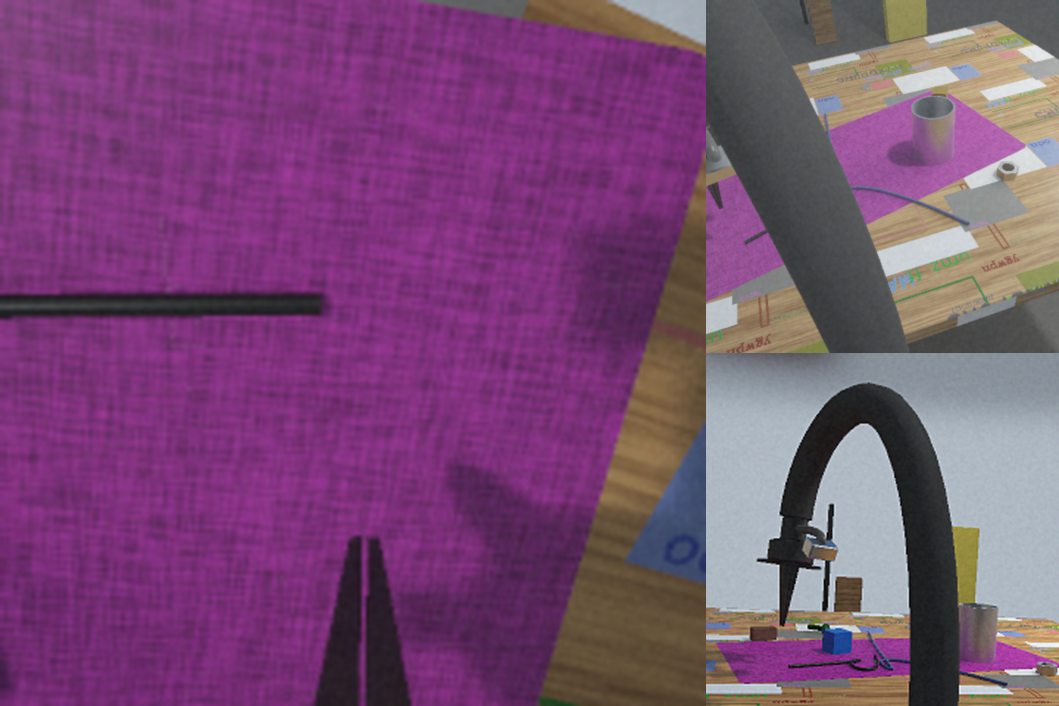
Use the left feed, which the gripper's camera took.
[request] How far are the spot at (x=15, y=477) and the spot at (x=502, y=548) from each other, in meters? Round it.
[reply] That's roughly 0.14 meters.
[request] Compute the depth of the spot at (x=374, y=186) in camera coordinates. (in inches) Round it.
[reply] The spot at (x=374, y=186) sits about 7 inches away.
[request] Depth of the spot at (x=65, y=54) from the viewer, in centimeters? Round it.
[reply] Maybe 17 centimeters.
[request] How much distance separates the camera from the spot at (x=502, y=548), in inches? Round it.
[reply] That's 9 inches.
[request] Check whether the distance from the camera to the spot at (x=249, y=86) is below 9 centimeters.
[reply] No.
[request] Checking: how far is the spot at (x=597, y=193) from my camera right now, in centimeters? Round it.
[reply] Roughly 19 centimeters from the viewpoint.
